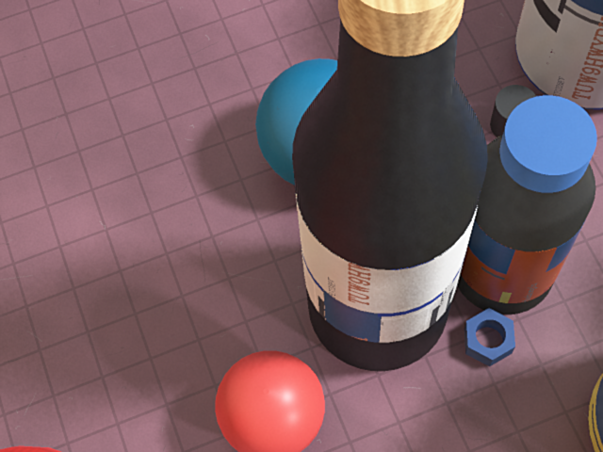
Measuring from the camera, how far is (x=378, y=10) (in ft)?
0.764

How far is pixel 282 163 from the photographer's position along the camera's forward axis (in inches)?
17.23

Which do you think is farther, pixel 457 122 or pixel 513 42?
pixel 513 42

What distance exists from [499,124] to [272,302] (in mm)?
129

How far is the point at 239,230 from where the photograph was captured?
465 millimetres

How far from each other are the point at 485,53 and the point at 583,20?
3.17 inches

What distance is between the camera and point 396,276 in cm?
33.6

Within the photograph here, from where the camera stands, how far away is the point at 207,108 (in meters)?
0.491

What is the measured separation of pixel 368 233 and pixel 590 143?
8.8 cm

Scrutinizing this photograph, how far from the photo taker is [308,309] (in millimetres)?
445

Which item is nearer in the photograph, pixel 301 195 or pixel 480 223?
pixel 301 195

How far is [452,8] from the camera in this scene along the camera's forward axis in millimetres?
238

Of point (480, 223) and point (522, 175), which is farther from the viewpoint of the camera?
point (480, 223)

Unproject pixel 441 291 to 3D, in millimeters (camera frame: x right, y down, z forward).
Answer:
(49, 23, 370)

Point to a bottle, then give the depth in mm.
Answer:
[387, 183], 293 mm

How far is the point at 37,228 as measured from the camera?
470 mm

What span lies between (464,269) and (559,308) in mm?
48

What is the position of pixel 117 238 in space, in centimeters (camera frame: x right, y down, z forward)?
(-8.2, 0.6, 46.6)
